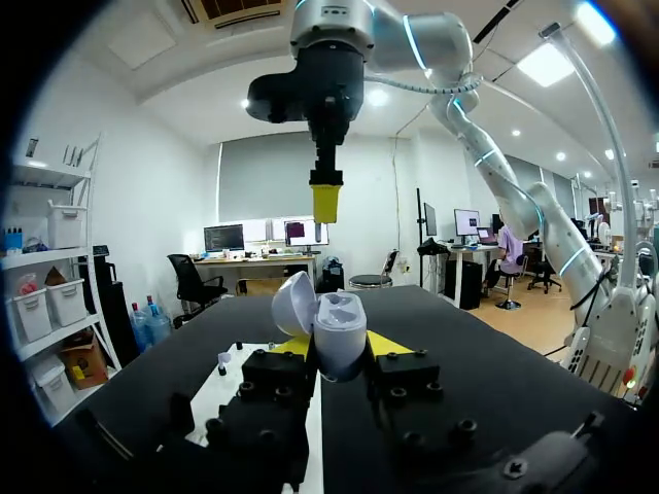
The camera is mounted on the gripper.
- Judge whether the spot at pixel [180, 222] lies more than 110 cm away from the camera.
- yes
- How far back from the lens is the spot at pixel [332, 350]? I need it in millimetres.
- 99 mm
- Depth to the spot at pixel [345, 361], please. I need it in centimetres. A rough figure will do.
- 10 cm
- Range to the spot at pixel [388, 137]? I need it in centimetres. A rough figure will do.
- 282 cm
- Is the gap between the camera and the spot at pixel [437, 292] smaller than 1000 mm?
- no
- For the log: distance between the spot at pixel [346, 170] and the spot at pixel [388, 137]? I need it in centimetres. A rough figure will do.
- 86 cm
